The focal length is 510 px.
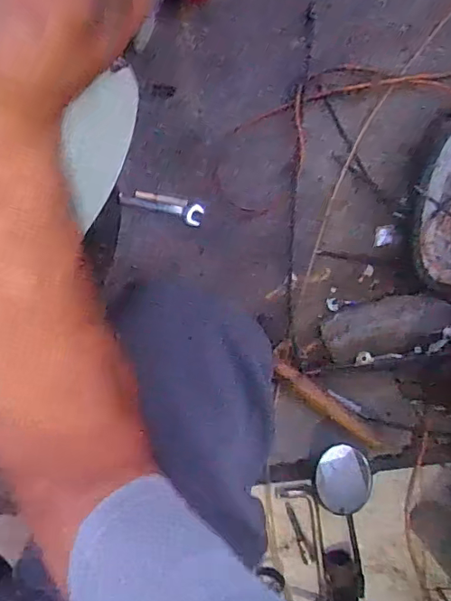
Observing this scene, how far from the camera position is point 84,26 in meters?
0.191

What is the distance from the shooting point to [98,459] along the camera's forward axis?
29.7cm

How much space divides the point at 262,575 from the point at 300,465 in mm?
187

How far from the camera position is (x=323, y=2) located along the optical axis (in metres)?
0.793

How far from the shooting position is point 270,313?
2.807 feet

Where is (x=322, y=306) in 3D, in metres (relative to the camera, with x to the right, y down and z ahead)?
(0.163, 0.011, 0.863)

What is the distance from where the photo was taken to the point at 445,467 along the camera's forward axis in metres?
0.795

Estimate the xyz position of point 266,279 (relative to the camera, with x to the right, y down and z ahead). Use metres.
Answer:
(0.068, -0.035, 0.854)

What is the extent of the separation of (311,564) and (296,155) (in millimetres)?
658

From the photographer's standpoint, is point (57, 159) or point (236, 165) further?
point (236, 165)

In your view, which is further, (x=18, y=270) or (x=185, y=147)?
(x=185, y=147)

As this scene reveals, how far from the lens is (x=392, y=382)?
0.855 m

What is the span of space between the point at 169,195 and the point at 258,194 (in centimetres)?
14.5

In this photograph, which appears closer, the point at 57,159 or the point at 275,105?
the point at 57,159

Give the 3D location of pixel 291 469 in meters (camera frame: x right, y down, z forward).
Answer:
(0.105, 0.268, 0.816)

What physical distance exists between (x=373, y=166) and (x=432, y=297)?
0.777 ft

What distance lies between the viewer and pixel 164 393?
2.801 ft

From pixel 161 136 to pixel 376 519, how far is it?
0.726m

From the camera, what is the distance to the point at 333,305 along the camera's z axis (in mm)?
854

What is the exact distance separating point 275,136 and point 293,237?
0.530 ft

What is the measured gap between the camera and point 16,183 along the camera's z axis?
0.227m
